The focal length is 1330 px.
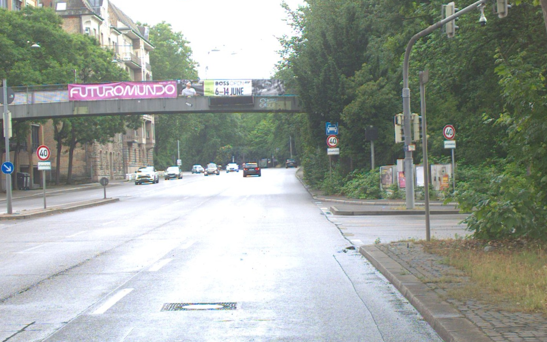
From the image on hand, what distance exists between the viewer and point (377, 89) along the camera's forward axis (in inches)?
2384

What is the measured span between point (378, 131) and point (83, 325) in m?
50.1

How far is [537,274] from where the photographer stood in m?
16.4

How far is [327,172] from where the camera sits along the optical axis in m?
70.4

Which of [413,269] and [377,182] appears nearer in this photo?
[413,269]

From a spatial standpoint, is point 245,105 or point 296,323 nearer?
point 296,323

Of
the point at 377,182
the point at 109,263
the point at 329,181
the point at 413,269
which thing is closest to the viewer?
the point at 413,269

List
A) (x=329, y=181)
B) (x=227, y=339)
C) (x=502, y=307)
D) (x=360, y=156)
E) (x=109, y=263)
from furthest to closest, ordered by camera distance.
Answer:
1. (x=329, y=181)
2. (x=360, y=156)
3. (x=109, y=263)
4. (x=502, y=307)
5. (x=227, y=339)

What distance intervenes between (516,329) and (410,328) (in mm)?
1388

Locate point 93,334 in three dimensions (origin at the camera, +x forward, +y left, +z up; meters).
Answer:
(12.35, 1.67, -1.50)

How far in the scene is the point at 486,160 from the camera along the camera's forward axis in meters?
58.4

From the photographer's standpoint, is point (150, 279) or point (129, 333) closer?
point (129, 333)

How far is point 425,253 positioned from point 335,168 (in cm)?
4926

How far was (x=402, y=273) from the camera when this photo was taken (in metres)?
17.6

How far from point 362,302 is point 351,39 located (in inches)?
1978

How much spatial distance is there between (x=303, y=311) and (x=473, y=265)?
4.36 meters

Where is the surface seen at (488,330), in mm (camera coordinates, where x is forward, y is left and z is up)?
(11237, -1810, -1337)

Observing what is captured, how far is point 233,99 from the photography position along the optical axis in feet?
244

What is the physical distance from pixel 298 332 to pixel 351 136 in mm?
51197

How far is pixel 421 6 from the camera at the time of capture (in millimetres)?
69285

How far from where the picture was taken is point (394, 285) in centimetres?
1704

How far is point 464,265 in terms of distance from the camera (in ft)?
59.6

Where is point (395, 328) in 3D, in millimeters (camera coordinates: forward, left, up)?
(12420, -1139, -1457)
